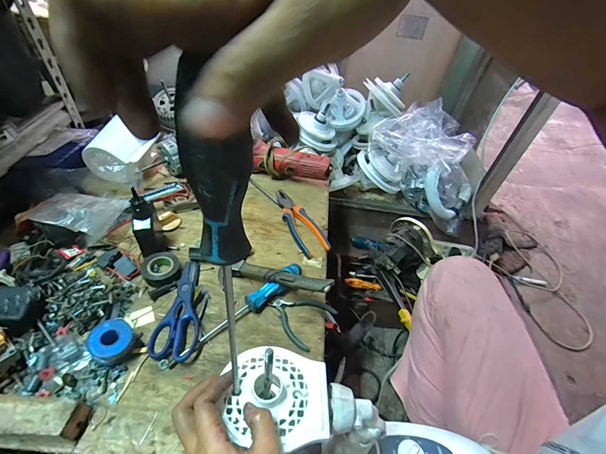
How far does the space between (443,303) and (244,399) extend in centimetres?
34.3

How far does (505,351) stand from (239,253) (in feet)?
1.569

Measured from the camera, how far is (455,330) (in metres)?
0.478

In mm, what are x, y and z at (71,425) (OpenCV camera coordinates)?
(-275, 235, 365)

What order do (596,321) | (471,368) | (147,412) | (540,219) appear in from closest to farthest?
1. (147,412)
2. (471,368)
3. (596,321)
4. (540,219)

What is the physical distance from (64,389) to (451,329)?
1.827 ft

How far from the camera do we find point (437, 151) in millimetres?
850

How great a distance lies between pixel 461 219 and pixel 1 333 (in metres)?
1.021

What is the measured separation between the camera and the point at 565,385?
0.810 m

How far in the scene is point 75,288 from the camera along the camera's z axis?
462mm

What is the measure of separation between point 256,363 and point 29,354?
0.335 m

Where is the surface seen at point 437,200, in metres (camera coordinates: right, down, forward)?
(0.378, -0.074, 0.865)

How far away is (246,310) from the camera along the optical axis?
0.512 meters

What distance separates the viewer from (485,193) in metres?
0.901

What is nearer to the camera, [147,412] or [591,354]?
[147,412]

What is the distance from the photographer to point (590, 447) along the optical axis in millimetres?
202

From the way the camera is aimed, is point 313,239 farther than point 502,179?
No

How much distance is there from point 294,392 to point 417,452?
0.232 m

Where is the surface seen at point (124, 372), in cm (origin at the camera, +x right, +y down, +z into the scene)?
(-25.0, 20.3, 43.0)

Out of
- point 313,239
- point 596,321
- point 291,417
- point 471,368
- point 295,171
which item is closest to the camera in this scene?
point 291,417

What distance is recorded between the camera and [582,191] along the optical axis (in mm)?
1376

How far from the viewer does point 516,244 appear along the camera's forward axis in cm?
113.1

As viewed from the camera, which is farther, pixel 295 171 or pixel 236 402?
pixel 295 171
